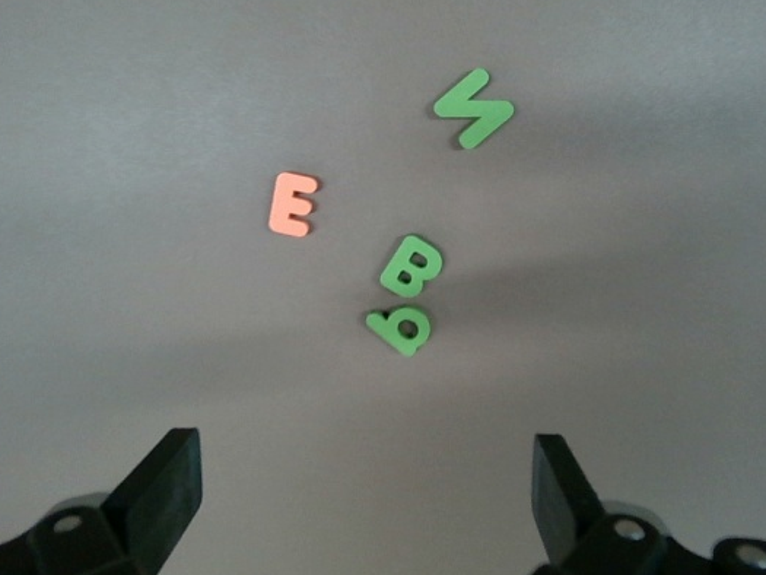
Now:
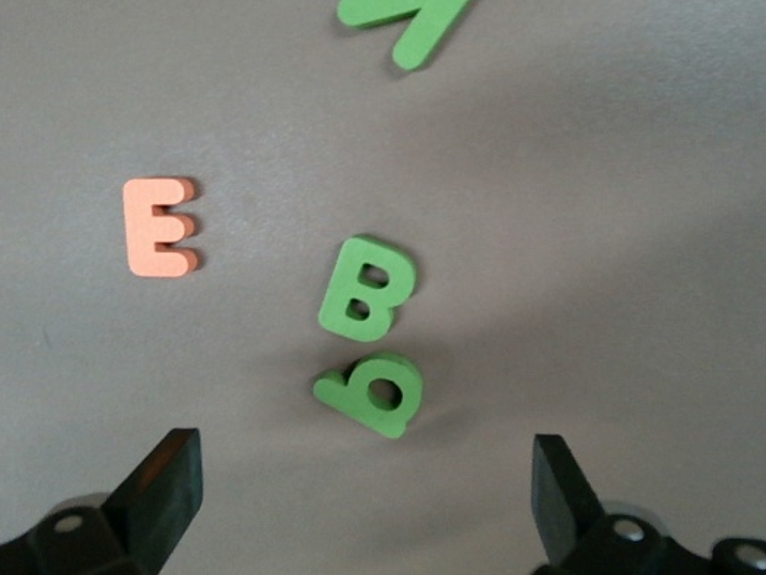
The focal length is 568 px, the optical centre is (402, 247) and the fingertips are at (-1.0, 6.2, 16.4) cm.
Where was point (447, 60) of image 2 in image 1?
[488, 145]
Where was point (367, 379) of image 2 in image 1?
[399, 319]
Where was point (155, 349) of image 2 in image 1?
[271, 278]
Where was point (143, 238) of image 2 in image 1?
[282, 209]
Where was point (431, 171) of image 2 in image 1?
[463, 206]
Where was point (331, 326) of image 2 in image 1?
[387, 284]
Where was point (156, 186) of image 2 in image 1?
[299, 179]
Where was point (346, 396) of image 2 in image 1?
[384, 326]
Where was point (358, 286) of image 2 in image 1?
[407, 264]
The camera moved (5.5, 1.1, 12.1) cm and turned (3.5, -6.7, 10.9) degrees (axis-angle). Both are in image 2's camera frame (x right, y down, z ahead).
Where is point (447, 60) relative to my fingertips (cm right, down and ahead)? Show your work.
Same point in image 1: (488, 145)
Lens distortion: small
Corrected for the turn = (488, 145) rotated by (-3.5, 6.7, -10.9) degrees = (538, 157)
Parallax in y = 157 - 60 = 97 px
Pixels from centre = 157 - 247 = -90 px
Depth = (focal length · move down - pixels from centre · move ahead) / parallax = (568 · 1.1 - (-90) · 12.1) / 97 = (624.8 - (-1089)) / 97 = 1713.8 / 97 = 17.7 cm
Right of the camera = (x - centre x) · depth / focal length = (447 - 402) · 17.7 / 568 = 1.4 cm
Down from the camera = (y - centre y) · depth / focal length = (60 - 247) · 17.7 / 568 = -5.8 cm
Offset = (right, down, depth) - fingertips = (1.4, -5.8, 17.7) - (-1.0, 6.2, 16.4) = (2.4, -12.0, 1.3) cm
Would closing now pinch that exact spot? no
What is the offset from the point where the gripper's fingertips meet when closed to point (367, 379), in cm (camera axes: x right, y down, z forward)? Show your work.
Same point in image 1: (399, 319)
Lens distortion: small
Corrected for the turn = (399, 319) rotated by (-3.5, 6.7, -10.9) degrees = (483, 348)
Parallax in x = 483 - 367 = 116 px
Pixels from centre = 483 - 402 = 81 px
Depth = (focal length · move right - pixels from centre · move ahead) / parallax = (568 · 5.5 - 81 · 12.1) / 116 = (3124 - 980.1) / 116 = 2143.9 / 116 = 18.5 cm
Right of the camera = (x - centre x) · depth / focal length = (367 - 402) · 18.5 / 568 = -1.1 cm
Down from the camera = (y - centre y) · depth / focal length = (379 - 247) · 18.5 / 568 = 4.3 cm
Offset = (right, down, depth) - fingertips = (-1.1, 4.3, 18.5) - (-1.0, 6.2, 16.4) = (-0.1, -1.9, 2.1) cm
Would closing now pinch that exact spot? no
